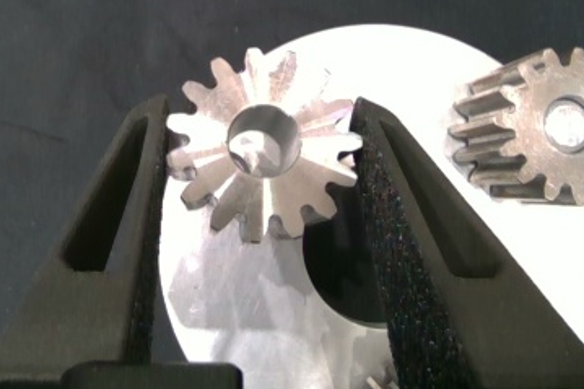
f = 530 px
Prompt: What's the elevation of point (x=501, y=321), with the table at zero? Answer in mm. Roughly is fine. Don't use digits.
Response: Ninety-nine millimetres

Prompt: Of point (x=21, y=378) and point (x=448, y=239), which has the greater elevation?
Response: Point (x=21, y=378)

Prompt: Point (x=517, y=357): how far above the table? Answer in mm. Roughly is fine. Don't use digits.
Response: One hundred three millimetres

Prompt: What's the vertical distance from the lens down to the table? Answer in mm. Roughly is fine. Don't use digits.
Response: One hundred seventy millimetres

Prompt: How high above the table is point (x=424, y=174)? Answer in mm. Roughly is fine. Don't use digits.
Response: Seventy-four millimetres

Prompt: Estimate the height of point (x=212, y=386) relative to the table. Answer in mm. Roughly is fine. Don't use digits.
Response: One hundred seven millimetres

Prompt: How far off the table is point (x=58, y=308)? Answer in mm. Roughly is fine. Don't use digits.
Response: Ninety-seven millimetres

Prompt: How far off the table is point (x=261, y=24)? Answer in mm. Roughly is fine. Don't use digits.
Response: Zero millimetres

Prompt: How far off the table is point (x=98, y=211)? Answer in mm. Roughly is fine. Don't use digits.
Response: Seventy-nine millimetres

